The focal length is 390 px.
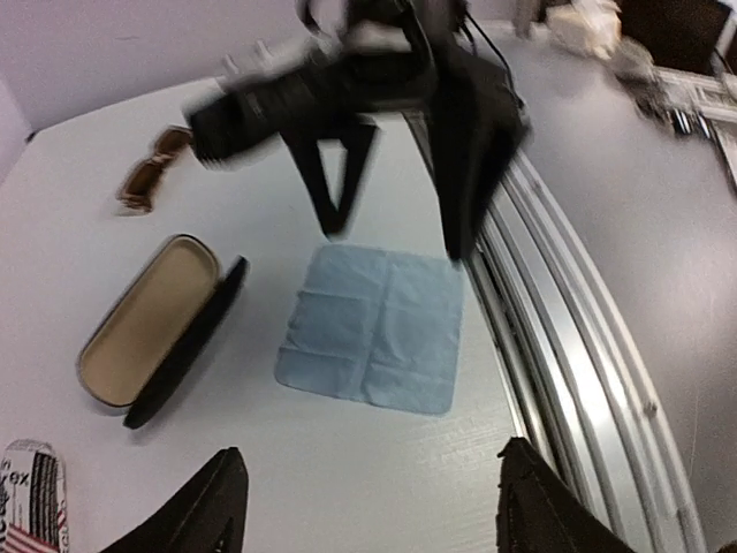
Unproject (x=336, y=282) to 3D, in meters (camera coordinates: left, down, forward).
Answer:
(0.018, 0.011, 0.337)

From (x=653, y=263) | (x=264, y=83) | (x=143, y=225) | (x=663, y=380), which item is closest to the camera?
(x=264, y=83)

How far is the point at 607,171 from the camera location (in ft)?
1.30

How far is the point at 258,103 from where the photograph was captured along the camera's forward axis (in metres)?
0.12

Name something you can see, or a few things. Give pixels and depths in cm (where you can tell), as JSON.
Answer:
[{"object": "brown sunglasses", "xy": [151, 173], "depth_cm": 41.9}, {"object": "blue cloth", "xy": [374, 328], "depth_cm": 30.9}, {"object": "striped case", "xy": [32, 507]}]

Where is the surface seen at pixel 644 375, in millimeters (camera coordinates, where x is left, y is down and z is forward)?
(-229, 84, 248)

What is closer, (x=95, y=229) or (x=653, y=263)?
(x=653, y=263)

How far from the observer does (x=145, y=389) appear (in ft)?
0.75

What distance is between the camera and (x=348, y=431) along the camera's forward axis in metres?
0.26

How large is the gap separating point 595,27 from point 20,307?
1007mm

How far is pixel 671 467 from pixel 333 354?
284 mm

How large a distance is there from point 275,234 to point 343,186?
14.5cm

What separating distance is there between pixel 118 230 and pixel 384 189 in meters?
0.31

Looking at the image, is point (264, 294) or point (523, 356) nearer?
point (523, 356)

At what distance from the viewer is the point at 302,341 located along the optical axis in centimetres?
30.5

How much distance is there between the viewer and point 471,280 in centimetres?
33.3

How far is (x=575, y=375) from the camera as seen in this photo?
259mm

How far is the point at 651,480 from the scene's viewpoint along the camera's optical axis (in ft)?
0.66
